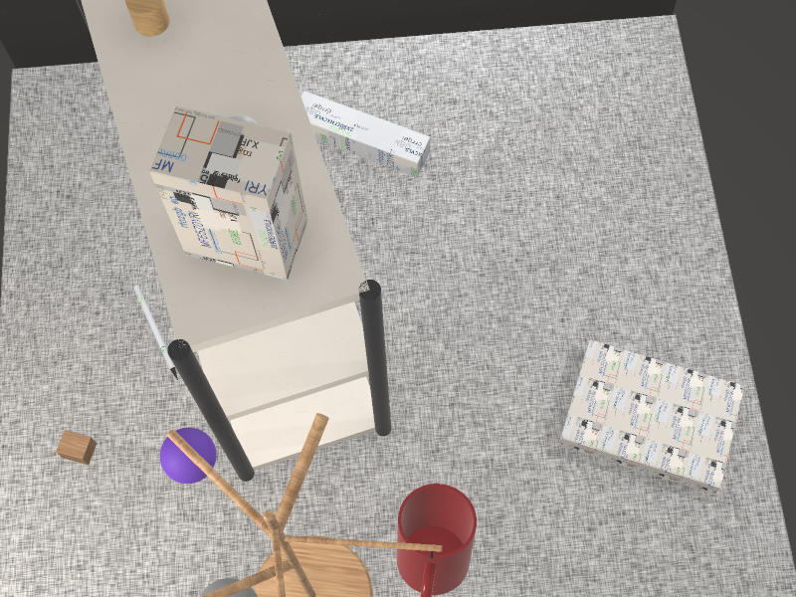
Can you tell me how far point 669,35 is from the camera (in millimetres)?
1679

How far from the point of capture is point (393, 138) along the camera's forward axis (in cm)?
157.4

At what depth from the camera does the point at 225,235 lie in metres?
1.003

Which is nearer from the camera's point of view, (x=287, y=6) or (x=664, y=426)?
(x=664, y=426)

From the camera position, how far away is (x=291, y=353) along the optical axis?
49.54 inches

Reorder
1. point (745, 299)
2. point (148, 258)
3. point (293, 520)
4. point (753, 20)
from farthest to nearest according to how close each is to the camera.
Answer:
point (753, 20)
point (745, 299)
point (148, 258)
point (293, 520)

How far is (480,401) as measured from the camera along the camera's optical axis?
1.472m

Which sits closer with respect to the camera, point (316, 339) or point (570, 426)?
point (316, 339)

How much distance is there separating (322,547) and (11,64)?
150.7 cm

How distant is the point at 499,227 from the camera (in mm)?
1565

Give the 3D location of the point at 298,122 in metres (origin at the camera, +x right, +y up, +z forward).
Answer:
(-0.095, 0.168, 1.124)

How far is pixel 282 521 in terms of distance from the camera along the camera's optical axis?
101.8 cm

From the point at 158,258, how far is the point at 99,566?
0.505 metres

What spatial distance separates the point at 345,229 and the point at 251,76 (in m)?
0.192

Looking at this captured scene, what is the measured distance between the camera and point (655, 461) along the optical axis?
4.611 feet

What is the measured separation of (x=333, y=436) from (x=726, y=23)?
148.4 centimetres

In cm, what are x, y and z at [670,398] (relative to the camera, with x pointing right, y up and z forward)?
(33.3, -12.2, 143.5)
